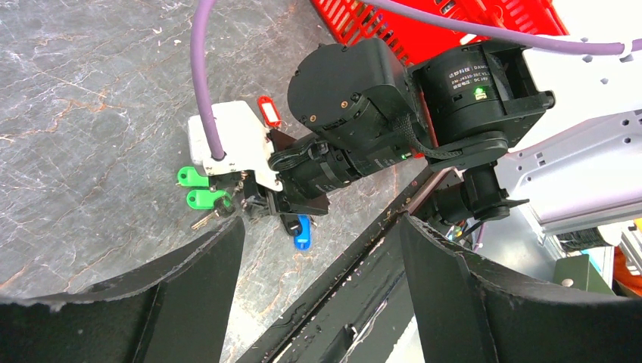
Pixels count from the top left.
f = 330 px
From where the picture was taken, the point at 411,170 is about 592 mm away.
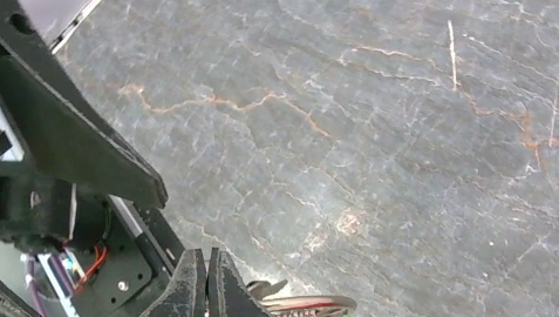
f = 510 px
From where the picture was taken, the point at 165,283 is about 494 mm away.
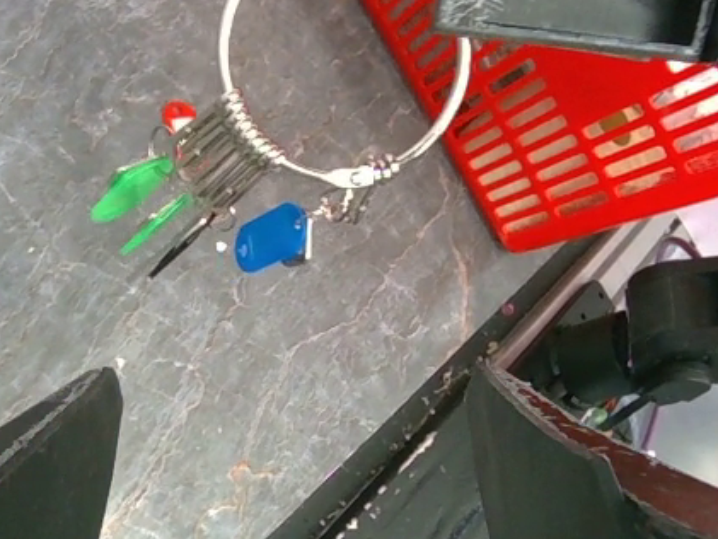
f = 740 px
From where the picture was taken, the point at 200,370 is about 403 mm away.
